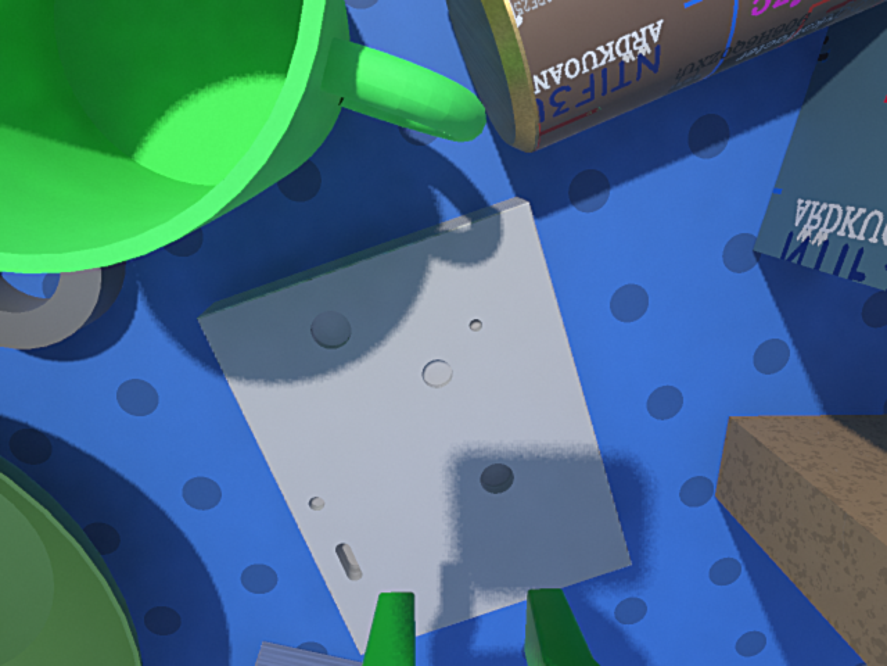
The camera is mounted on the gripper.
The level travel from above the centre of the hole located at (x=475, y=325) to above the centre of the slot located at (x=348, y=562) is 10 cm.
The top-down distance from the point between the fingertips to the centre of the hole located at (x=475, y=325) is 5 cm.
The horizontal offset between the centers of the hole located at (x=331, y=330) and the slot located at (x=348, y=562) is 9 cm.
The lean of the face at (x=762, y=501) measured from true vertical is 0°.
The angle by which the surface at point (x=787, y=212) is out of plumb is 0°.
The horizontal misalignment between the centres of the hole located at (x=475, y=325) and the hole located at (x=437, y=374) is 2 cm.
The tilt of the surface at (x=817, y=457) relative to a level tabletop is 90°.
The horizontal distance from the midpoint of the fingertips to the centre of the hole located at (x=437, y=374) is 3 cm.
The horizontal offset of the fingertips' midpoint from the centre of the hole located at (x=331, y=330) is 6 cm.
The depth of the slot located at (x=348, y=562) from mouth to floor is 1 cm.
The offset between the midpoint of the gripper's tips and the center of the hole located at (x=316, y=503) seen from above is 5 cm.
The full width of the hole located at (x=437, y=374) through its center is 1 cm.
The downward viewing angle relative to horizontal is 72°.
